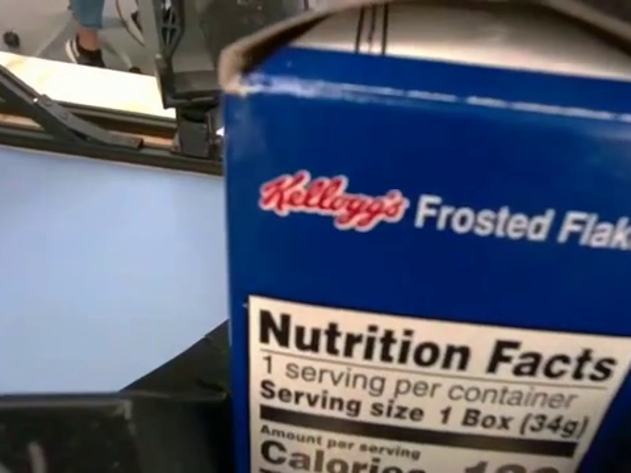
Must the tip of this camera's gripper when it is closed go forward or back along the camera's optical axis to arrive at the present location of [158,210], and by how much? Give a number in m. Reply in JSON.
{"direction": "forward", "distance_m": 0.359}

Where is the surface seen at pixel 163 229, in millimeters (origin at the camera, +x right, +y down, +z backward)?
(-157, -8, -453)

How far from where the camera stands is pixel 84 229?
1.445ft

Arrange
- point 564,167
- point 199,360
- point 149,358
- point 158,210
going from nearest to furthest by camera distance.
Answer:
1. point 564,167
2. point 199,360
3. point 149,358
4. point 158,210

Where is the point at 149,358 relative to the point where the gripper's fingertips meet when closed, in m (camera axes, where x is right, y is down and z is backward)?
(-0.154, 0.083, -0.254)

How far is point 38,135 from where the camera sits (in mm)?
497

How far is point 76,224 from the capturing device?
0.444 meters

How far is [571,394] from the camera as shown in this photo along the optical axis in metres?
0.043

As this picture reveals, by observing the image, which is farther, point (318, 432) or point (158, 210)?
point (158, 210)

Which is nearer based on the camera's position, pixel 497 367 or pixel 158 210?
pixel 497 367

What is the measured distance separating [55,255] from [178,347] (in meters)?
0.157

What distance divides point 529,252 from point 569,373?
0.015 m

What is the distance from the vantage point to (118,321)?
1.251ft

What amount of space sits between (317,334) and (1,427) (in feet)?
0.089

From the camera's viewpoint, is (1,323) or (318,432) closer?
(318,432)

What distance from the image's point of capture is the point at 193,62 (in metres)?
0.388

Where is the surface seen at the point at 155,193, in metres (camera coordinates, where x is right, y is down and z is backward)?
(-0.177, -0.048, -0.485)

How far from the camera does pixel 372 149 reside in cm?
3.5

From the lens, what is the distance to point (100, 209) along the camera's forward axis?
460 millimetres

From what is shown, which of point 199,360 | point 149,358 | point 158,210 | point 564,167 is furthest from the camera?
point 158,210

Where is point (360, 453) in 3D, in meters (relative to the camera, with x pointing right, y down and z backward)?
(0.006, 0.027, -0.052)

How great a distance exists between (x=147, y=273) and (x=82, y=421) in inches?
15.98

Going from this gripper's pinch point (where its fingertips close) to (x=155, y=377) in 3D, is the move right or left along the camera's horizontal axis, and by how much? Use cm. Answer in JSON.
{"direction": "left", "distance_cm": 3.9}

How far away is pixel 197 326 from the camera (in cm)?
38.6

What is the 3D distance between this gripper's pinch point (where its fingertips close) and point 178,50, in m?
0.350

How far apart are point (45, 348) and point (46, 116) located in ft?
0.854
